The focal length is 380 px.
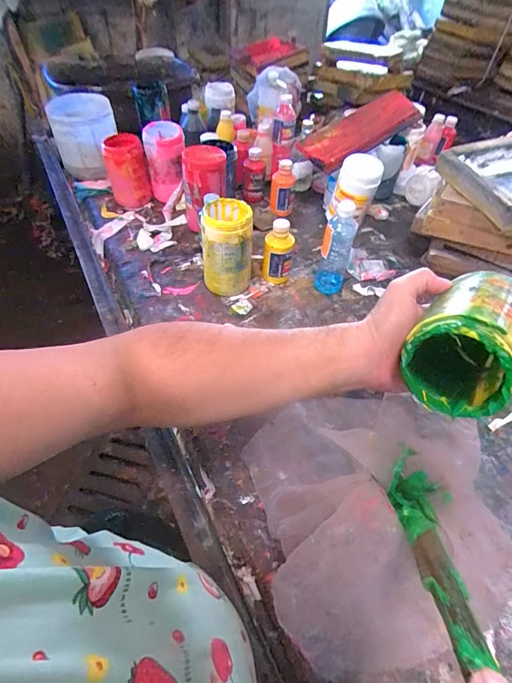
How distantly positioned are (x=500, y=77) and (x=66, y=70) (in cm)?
195.6

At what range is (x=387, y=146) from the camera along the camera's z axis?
1.016 m

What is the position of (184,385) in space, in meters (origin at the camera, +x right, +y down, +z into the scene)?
(-0.067, 0.041, 0.358)

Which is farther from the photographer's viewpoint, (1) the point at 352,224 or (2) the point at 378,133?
(2) the point at 378,133

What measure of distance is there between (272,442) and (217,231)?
38.3cm

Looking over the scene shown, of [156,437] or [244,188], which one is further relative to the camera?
[244,188]

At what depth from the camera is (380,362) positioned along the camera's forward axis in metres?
0.368

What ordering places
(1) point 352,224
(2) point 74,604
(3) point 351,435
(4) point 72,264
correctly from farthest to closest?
1. (4) point 72,264
2. (1) point 352,224
3. (3) point 351,435
4. (2) point 74,604

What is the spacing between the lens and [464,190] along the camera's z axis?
77.2 cm

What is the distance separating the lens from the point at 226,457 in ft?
1.862

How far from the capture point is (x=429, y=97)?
2.117 meters

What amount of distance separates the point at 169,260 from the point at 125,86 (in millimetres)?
708

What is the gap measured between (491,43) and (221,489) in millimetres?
2530

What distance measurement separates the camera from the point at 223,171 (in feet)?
2.698

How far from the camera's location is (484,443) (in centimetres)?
59.9

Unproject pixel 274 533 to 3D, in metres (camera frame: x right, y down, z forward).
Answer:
(0.020, 0.213, 0.425)

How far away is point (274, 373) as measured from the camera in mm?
360

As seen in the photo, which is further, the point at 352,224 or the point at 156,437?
the point at 352,224

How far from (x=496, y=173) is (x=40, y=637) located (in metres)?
1.055

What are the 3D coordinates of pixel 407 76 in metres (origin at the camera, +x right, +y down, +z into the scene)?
(0.599, -1.045, 1.512)

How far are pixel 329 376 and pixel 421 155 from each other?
124.0 centimetres

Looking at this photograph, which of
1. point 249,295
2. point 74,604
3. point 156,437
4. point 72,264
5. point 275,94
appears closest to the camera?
point 74,604

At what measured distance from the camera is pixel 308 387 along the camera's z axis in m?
0.375
